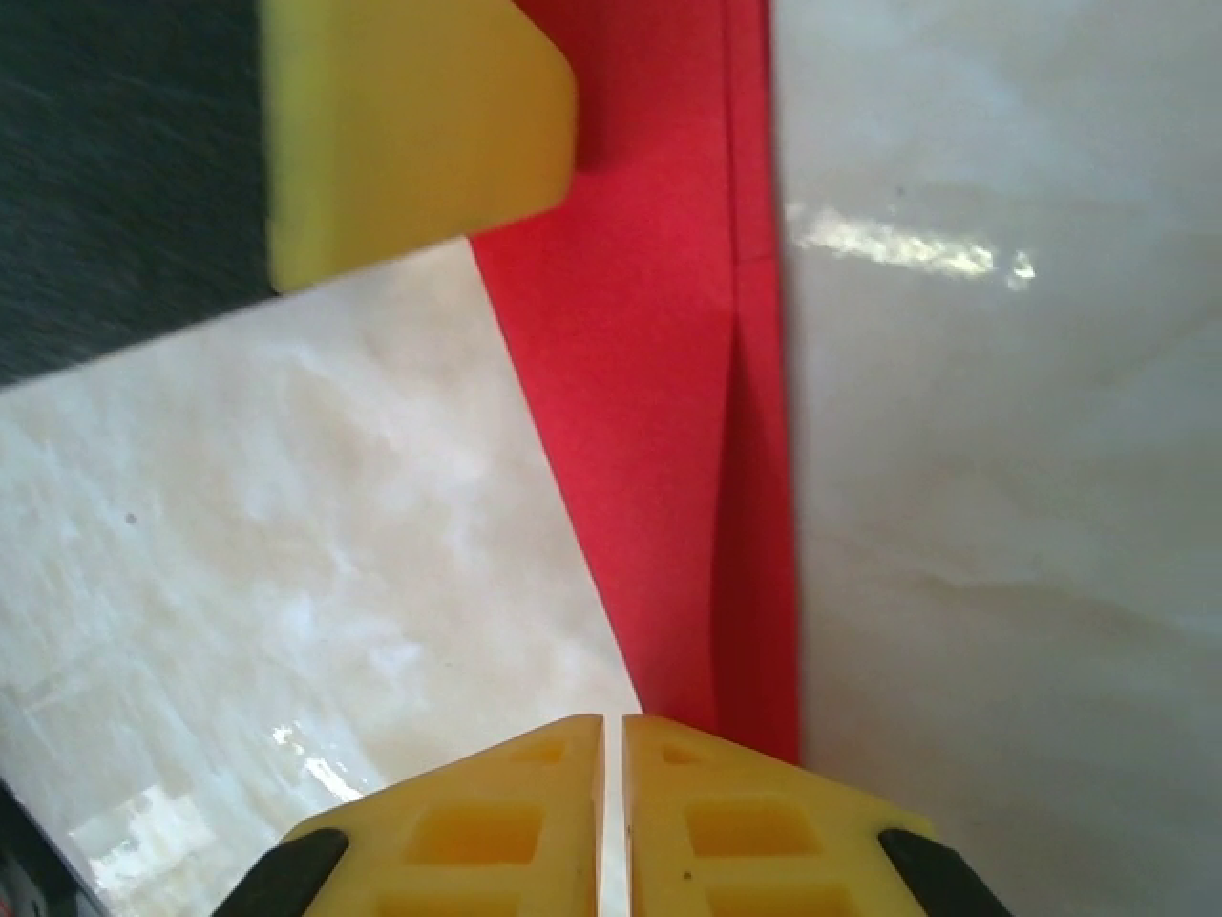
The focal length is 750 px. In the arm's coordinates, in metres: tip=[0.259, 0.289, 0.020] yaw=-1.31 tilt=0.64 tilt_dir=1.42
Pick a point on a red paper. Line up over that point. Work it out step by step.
Red paper: pixel (634, 295)
Going straight down, the gripper lands at: (650, 721)
Offset right in the picture ≈ -0.001 m
Offset up in the picture ≈ 0.055 m
Picture right, in the arm's axes = (cos(yaw), sin(yaw)) = (cos(-1.31), sin(-1.31)) = (0.258, -0.966)
Picture up, in the arm's axes = (-sin(yaw), cos(yaw)) = (0.966, 0.258)
Move = offset right × picture right + offset up × picture up = -0.001 × (0.258, -0.966) + 0.055 × (0.966, 0.258) = (0.053, 0.015) m
New position = tip + move = (0.259, 0.289) + (0.053, 0.015) = (0.312, 0.304) m
Length of the move = √(0.053² + 0.015²) = 0.055 m
Lined up before the move (within 0.02 m)? 0.055 ≥ 0.02, so no
